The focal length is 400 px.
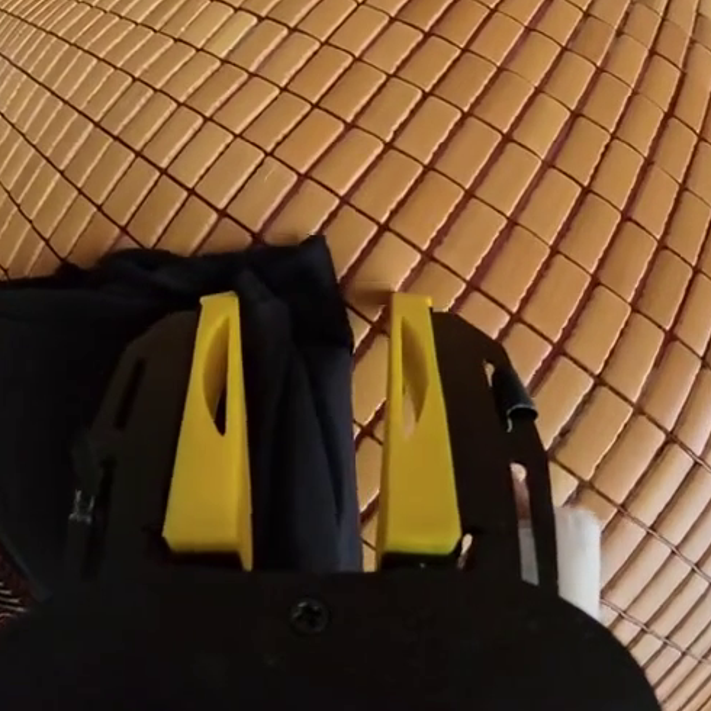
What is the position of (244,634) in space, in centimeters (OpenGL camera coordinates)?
(-1.3, -3.7, -4.6)

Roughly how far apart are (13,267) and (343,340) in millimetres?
234

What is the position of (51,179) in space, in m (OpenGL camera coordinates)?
(-0.207, 0.115, -0.209)

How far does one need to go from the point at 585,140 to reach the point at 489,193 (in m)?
0.069

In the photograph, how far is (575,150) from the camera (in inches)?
7.24

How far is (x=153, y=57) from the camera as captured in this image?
20.6 centimetres

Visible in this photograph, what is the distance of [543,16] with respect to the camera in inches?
7.28

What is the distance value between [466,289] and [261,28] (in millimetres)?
210

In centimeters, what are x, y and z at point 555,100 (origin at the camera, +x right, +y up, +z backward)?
(11.7, 13.7, -18.5)

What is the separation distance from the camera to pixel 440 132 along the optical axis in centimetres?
19.2

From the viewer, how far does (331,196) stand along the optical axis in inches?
7.67

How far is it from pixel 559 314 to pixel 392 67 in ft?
0.536

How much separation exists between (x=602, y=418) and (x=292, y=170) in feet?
0.657

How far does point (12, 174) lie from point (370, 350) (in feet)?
0.967

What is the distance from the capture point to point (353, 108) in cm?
19.6

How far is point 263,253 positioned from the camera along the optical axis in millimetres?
193

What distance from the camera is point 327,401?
0.182 m

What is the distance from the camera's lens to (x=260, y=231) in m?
0.197
